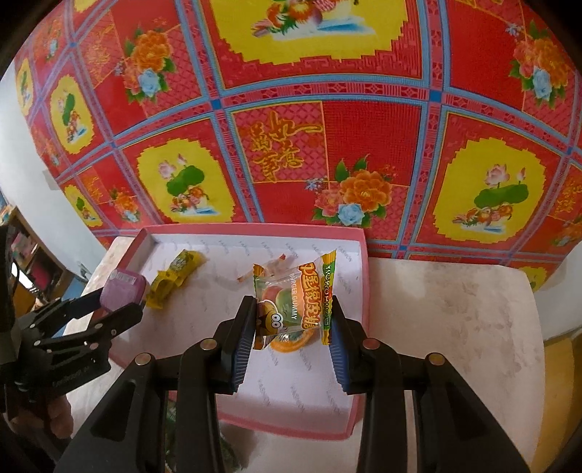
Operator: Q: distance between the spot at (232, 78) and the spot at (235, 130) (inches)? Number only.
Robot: 1.6
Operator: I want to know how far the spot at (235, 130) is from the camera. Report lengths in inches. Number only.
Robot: 5.8
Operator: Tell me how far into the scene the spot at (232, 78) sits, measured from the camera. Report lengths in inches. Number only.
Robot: 4.6
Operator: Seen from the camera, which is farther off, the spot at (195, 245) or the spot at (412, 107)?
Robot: spot at (195, 245)
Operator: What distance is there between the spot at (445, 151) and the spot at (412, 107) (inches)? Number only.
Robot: 1.6
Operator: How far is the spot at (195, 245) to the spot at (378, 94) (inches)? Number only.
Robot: 9.8
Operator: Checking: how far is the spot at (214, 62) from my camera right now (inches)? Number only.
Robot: 4.2
